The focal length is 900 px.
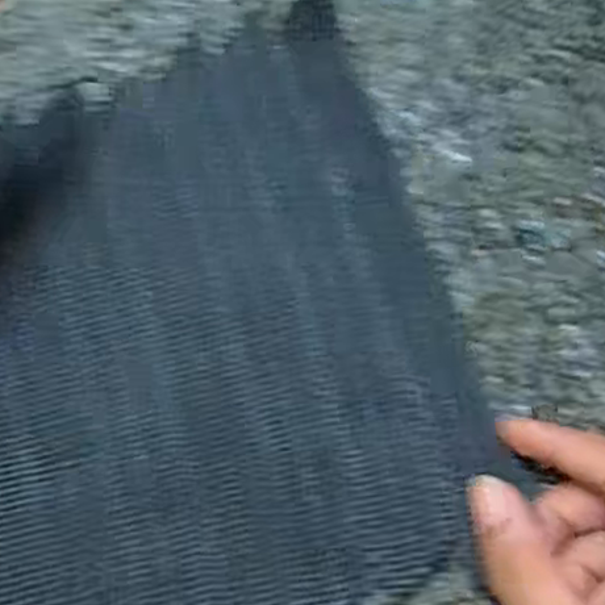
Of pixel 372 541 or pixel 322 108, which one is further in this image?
pixel 322 108

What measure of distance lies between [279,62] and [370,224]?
0.242 feet

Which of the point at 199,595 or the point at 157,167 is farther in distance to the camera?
the point at 157,167

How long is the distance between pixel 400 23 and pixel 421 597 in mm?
211

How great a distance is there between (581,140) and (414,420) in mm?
125

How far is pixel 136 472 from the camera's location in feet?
0.954

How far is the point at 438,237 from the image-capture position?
0.322 m

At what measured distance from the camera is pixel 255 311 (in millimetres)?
308

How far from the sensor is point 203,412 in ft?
0.971

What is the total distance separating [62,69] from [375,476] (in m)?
0.192

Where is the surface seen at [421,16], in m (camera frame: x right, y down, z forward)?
(0.046, -0.111, 0.351)

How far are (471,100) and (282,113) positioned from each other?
0.072m

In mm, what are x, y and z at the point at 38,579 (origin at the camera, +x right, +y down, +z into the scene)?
(-83, 87, 281)

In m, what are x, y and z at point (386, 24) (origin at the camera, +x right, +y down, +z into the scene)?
(0.032, -0.108, 0.349)

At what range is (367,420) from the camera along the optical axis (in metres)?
0.298

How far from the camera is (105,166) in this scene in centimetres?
32.6

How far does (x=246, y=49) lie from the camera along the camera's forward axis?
1.121 feet

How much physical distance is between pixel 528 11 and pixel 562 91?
37 millimetres

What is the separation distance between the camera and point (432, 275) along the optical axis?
1.038 feet

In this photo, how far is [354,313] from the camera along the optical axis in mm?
310

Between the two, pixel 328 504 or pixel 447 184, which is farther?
pixel 447 184
